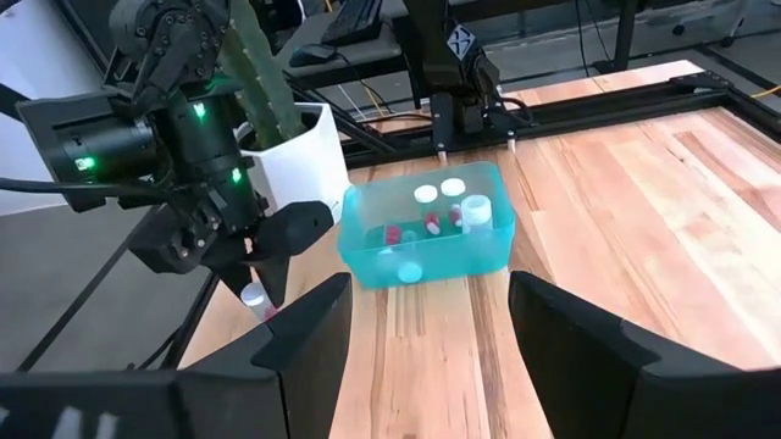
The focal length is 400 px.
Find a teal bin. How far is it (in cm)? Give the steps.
Pixel: (454, 254)
Edges: (338, 242), (513, 212)
Span in pixels = √((513 - 338)² + (242 - 212)²) = 178 px
Actual span ≈ 18.4 cm
Distance = focal length · actual span / span in pixels = 400 · 18.4 / 178 = 41.3 cm
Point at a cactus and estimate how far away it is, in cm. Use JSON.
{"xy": [248, 62], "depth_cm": 43.4}
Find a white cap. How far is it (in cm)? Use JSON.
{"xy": [427, 190], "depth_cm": 46.2}
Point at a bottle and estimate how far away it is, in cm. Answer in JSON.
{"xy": [256, 299], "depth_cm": 38.3}
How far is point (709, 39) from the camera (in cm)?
256.4
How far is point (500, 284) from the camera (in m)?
0.409
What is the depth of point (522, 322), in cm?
9.5
